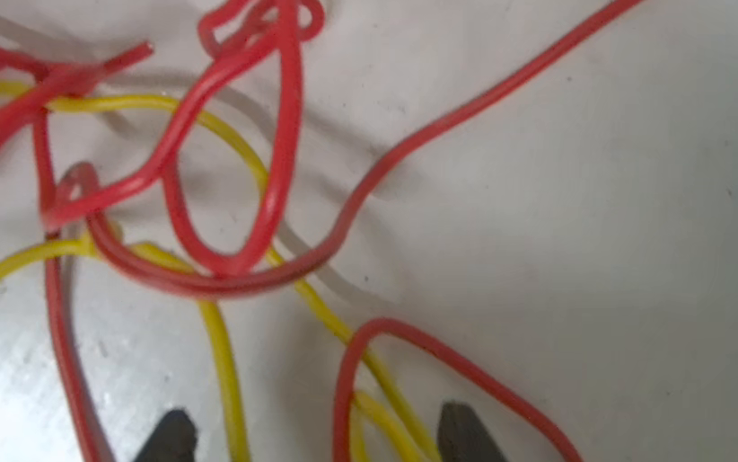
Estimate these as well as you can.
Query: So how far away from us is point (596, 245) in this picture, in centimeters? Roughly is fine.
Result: 14
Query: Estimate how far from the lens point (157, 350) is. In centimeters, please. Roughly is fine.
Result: 13
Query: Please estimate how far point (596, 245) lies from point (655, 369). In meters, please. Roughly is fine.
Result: 0.03
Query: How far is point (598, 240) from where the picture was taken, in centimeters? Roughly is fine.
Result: 14
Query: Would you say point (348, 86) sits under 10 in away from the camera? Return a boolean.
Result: True
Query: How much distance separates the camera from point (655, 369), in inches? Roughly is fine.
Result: 5
